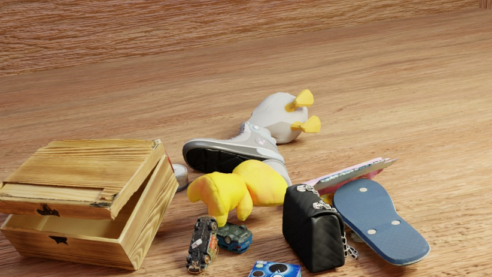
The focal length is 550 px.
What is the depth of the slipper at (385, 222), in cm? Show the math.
Edges: (347, 183), (411, 264)
Physical span across the line of sight: about 19.6 cm
Span in pixels = sqrt((411 - 347)^2 + (264 - 183)^2) = 103 px
Distance = focal length * physical span / span in pixels = 550 * 19.6 / 103 = 104.7 cm
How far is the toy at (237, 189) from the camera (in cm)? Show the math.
Edges: (190, 201), (277, 172)
Physical span across the line of sight: about 18.3 cm
Span in pixels = sqrt((277 - 190)^2 + (201 - 172)^2) = 92 px
Distance = focal length * physical span / span in pixels = 550 * 18.3 / 92 = 109.4 cm
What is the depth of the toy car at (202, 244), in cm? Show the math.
Edges: (211, 216), (198, 273)
Physical span across the line of sight: about 10.9 cm
Span in pixels = sqrt((211 - 198)^2 + (273 - 216)^2) = 58 px
Distance = focal length * physical span / span in pixels = 550 * 10.9 / 58 = 103.4 cm
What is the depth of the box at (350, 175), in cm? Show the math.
Edges: (313, 188), (396, 160)
Physical span across the line of sight: about 18.6 cm
Span in pixels = sqrt((396 - 313)^2 + (188 - 160)^2) = 88 px
Distance = focal length * physical span / span in pixels = 550 * 18.6 / 88 = 116.2 cm
